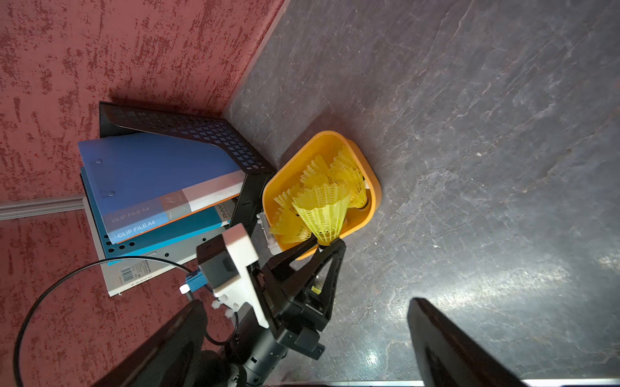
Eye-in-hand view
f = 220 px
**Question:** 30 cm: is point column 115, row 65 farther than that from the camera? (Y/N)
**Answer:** Y

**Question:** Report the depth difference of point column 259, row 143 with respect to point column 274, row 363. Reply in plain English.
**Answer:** Seen from the camera, point column 259, row 143 lies further off than point column 274, row 363 by about 34.5 cm.

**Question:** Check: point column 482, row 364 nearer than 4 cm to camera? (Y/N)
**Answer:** N

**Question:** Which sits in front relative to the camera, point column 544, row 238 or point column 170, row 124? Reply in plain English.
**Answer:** Comparing point column 544, row 238 and point column 170, row 124, the smaller distance from the camera belongs to point column 544, row 238.

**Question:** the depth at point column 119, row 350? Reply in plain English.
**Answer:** Point column 119, row 350 is at a depth of 60.9 cm.

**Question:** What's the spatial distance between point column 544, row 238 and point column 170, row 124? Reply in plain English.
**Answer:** The real-world distance between point column 544, row 238 and point column 170, row 124 is approximately 67.1 cm.

